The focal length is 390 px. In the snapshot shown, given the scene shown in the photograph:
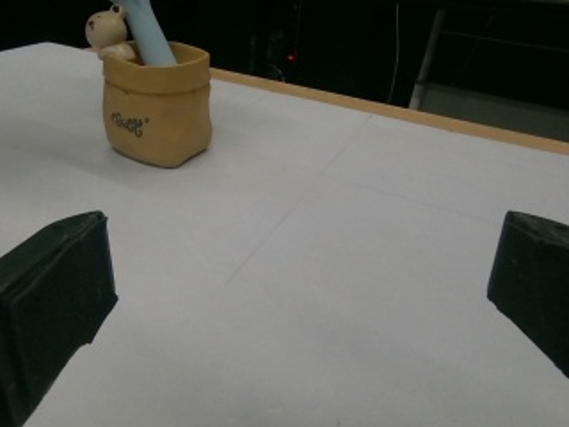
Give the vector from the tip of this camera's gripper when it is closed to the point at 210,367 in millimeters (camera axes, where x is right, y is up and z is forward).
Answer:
(-35, -58, 48)

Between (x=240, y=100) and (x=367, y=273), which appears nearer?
(x=367, y=273)

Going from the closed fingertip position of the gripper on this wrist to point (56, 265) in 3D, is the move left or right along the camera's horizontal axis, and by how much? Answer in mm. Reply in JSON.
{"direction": "left", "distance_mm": 45}

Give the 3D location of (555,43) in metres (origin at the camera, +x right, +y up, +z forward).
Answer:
(0.930, 0.584, 1.360)

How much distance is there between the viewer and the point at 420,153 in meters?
0.339

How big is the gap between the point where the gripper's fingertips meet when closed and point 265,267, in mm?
102

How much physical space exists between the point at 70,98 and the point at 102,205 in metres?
0.220

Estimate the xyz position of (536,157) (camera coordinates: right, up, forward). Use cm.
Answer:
(22.0, 4.9, 34.6)

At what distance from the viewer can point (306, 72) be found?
189.6cm

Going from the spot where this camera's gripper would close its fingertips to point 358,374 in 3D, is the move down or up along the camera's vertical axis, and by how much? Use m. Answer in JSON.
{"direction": "down", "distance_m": 0.061}

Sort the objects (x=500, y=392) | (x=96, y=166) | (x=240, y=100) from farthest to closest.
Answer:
(x=240, y=100)
(x=96, y=166)
(x=500, y=392)

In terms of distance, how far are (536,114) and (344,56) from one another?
2.502 ft

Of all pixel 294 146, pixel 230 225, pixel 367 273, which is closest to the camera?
pixel 367 273

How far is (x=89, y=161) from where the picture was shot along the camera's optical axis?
294mm

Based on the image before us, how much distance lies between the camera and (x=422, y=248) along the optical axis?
0.234 metres

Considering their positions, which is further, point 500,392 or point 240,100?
point 240,100

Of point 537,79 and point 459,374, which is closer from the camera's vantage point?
point 459,374

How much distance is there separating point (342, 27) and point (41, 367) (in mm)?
1743

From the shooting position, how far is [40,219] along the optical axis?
0.231 metres

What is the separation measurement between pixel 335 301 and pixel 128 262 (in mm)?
112

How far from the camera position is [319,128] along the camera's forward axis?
37.4 cm

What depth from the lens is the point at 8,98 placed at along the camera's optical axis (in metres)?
0.388

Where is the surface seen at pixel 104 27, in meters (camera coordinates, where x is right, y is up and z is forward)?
(-0.120, 0.124, 0.250)

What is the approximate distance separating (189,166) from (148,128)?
42 millimetres

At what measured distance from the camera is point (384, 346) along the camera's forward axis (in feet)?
0.576

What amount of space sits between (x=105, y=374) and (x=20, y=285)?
0.112 metres

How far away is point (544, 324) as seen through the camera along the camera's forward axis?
75 millimetres
